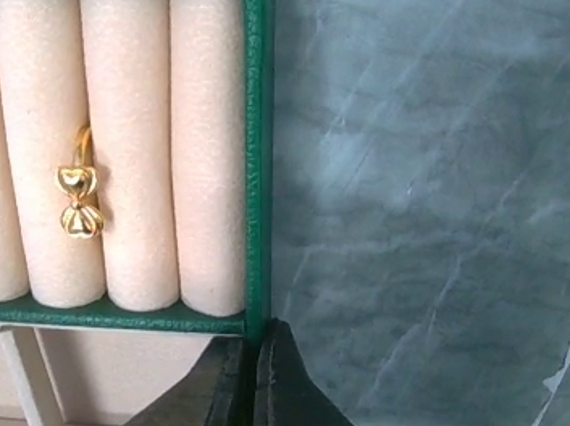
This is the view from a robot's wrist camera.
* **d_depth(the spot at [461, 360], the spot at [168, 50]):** 3.4 cm
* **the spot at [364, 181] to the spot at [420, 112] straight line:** 1.9 cm
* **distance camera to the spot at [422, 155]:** 13.5 cm
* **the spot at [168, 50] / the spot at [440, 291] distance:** 7.9 cm
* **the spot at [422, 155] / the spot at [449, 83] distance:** 1.6 cm
